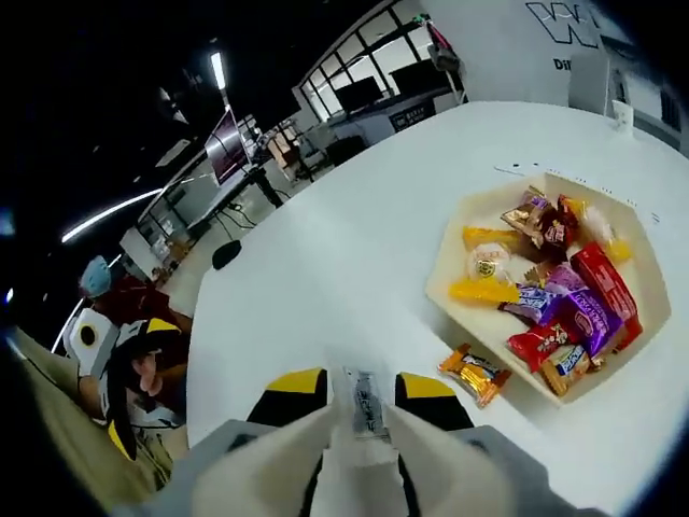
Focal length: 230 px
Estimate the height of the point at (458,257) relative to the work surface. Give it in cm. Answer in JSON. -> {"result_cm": 2.7}
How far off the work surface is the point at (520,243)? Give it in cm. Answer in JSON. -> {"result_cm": 2.2}
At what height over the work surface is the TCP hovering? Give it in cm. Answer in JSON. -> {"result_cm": 3.4}
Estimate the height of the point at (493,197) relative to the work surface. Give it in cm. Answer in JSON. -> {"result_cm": 2.7}
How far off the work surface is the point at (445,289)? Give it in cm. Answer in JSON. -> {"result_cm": 2.8}
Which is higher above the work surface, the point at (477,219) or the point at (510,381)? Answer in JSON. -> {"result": "point at (477,219)"}
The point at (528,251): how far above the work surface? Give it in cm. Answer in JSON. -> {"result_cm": 1.8}
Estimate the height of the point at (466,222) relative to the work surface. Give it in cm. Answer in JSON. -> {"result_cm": 2.6}
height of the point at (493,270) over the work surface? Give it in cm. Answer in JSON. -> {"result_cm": 3.0}
